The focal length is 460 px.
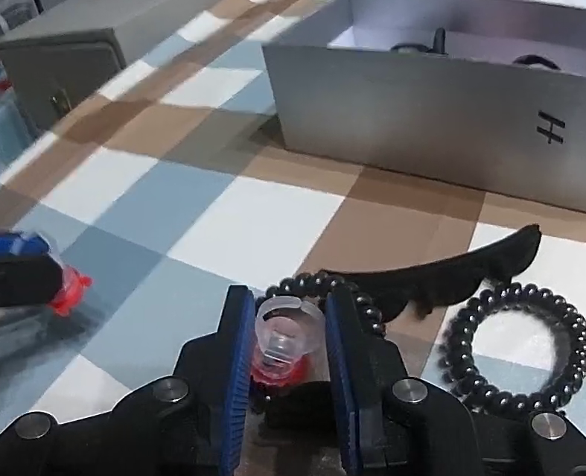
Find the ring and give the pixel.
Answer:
[287,330]

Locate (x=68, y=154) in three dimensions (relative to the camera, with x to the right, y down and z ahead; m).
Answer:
(-0.171, -0.059, 0.314)

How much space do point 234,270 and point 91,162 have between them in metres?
0.167

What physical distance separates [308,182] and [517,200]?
4.08 inches

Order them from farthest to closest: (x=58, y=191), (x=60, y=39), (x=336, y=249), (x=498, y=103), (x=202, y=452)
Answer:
(x=60, y=39), (x=58, y=191), (x=336, y=249), (x=498, y=103), (x=202, y=452)

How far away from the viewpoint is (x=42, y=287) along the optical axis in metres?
0.146

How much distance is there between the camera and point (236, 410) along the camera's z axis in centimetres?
8.5

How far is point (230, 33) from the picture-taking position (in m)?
0.430

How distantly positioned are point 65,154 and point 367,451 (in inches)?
12.64

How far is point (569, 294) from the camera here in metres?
0.151

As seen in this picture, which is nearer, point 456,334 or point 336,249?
point 456,334

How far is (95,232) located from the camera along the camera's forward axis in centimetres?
23.8

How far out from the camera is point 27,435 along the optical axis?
6.7 cm

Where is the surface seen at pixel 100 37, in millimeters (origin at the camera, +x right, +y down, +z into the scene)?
(-211, -212, 431)

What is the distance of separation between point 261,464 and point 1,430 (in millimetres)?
112

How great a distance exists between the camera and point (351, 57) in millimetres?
191

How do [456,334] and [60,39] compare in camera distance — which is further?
[60,39]

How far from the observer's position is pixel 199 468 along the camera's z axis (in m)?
0.070
